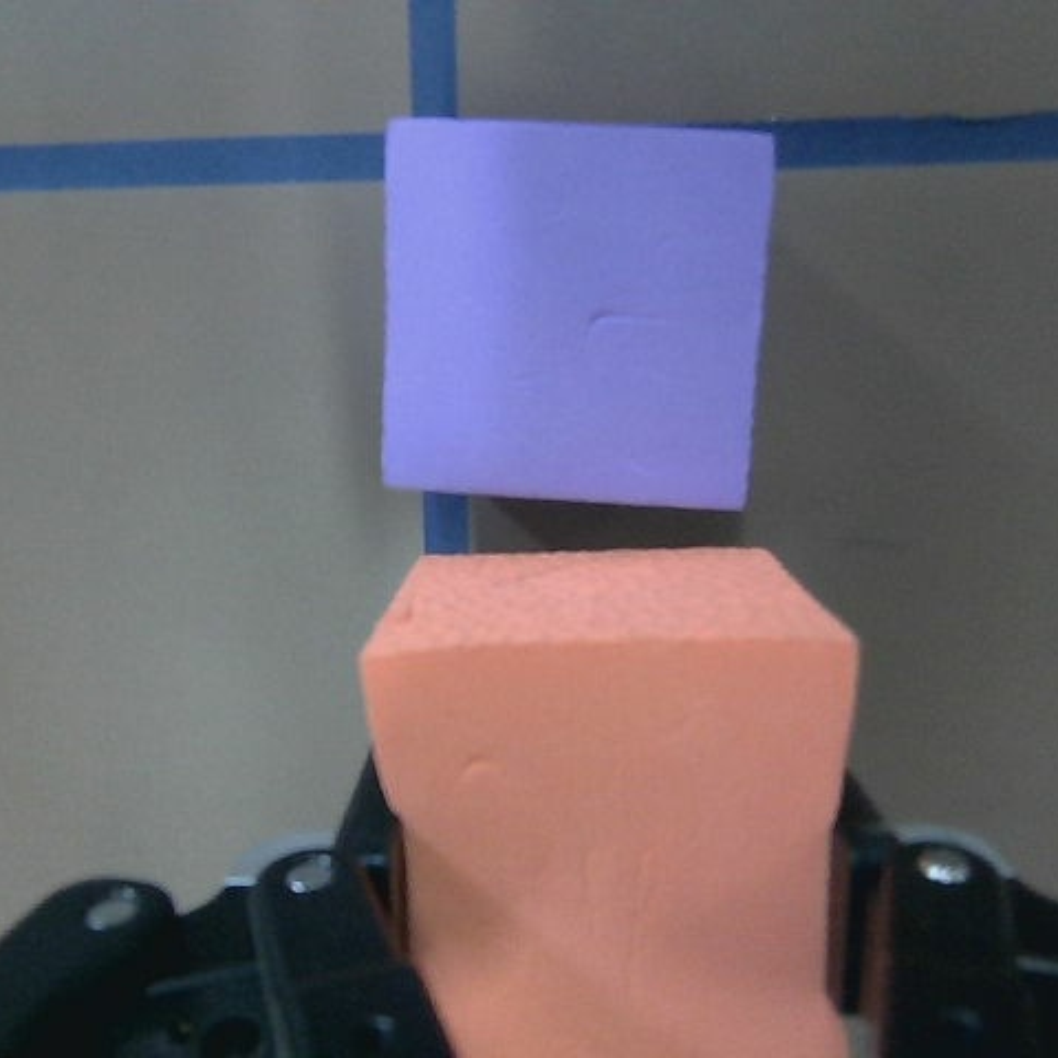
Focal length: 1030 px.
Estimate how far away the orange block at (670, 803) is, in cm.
12.3
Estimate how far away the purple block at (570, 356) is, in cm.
15.5
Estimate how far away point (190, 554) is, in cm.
23.9
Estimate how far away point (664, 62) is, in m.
0.214
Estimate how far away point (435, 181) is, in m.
0.157
